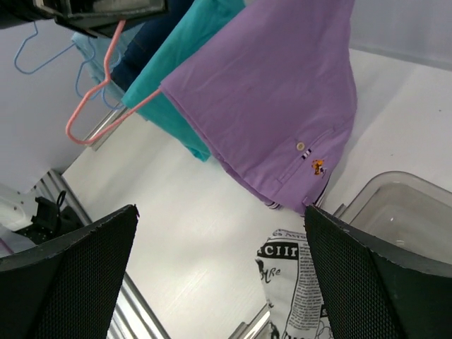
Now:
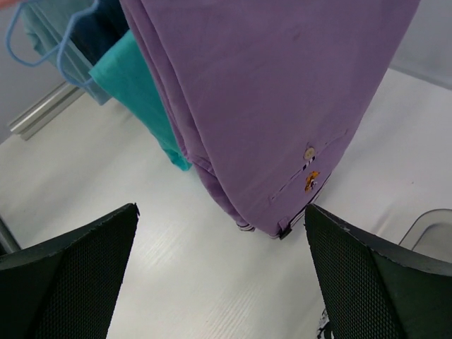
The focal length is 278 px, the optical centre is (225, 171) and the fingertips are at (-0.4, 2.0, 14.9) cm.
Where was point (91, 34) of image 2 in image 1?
[123, 73]
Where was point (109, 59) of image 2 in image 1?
[132, 90]
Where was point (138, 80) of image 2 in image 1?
[157, 103]
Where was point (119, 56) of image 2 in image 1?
[138, 87]
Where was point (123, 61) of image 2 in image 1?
[141, 90]
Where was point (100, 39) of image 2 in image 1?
[129, 76]
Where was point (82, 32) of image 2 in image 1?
[118, 74]
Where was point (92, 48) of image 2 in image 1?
[125, 82]
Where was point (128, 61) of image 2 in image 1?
[144, 90]
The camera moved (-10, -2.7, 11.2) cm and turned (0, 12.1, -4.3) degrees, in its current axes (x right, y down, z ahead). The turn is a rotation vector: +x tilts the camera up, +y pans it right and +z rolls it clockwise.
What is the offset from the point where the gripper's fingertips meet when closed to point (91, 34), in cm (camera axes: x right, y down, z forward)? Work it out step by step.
Same point in image 1: (123, 73)
Lens distortion: small
With the camera's turn undone = (123, 73) rotated by (0, -12.1, 4.3) degrees = (59, 52)
Disparity in x = 59 - 91 = -32 px
Pixels from centre = 59 - 225 = -166 px
Depth = (focal length * move right - pixels from centre * move ahead) / disparity = (278 * (-10) - (-166) * 11.2) / (-32) = (-2780 - (-1859.2)) / (-32) = -920.8 / (-32) = 28.8 cm
Right of the camera ≈ -14.2 cm
Down from the camera ≈ -14.5 cm
Offset = (right, down, depth) - fingertips = (-14.2, -14.5, 28.8) - (-0.4, 2.0, 14.9) = (-13.8, -16.5, 13.9) cm
Between the fingers? no
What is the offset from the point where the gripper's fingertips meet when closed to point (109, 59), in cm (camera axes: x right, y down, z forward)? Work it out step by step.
Same point in image 1: (132, 90)
Lens distortion: small
With the camera's turn undone = (132, 90) rotated by (0, -12.1, 4.3) degrees = (68, 72)
Disparity in x = 68 - 109 = -41 px
Pixels from centre = 68 - 225 = -157 px
Depth = (focal length * move right - pixels from centre * move ahead) / disparity = (278 * (-10) - (-157) * 11.2) / (-41) = (-2780 - (-1758.4)) / (-41) = -1021.6 / (-41) = 24.9 cm
Right of the camera ≈ -10.5 cm
Down from the camera ≈ -10.2 cm
Offset = (right, down, depth) - fingertips = (-10.5, -10.2, 24.9) - (-0.4, 2.0, 14.9) = (-10.1, -12.2, 10.0) cm
Between the fingers? no
